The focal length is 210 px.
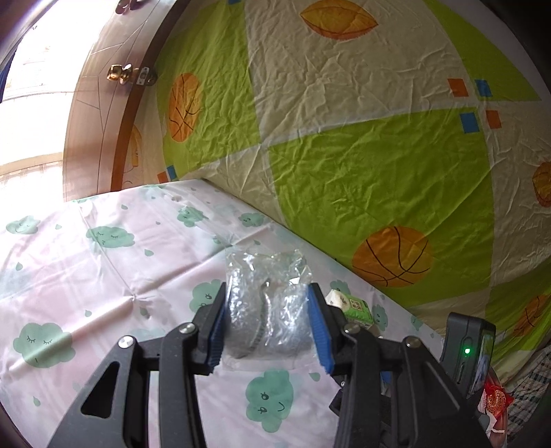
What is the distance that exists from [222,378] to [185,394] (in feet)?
0.41

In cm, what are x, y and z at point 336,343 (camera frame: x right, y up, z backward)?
(2.7, -4.3, -7.3)

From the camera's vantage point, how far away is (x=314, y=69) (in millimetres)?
277

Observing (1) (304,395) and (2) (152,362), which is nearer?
(2) (152,362)

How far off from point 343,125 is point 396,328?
0.37 metres

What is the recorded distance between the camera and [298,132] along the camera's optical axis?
331 millimetres

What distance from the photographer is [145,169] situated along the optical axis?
0.57 meters

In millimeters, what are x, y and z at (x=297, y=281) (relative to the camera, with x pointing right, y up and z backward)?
(17, -27, -123)

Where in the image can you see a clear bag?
[266,303]

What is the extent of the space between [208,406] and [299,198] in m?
0.34

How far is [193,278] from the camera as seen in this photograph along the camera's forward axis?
0.748 feet

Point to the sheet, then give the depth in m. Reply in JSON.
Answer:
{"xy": [103, 275], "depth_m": 0.165}

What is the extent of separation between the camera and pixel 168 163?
1.696 feet

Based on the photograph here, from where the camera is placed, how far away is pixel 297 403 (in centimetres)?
14.8

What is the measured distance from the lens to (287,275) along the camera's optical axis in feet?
0.41

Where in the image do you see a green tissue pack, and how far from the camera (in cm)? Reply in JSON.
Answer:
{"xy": [354, 306], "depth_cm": 26.9}

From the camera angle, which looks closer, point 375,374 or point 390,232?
point 375,374

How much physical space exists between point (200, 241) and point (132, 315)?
15.3 centimetres

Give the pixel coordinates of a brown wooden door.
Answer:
(99, 114)

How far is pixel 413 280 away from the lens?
33.6cm

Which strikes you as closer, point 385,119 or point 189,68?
point 385,119

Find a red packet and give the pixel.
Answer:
(496,399)
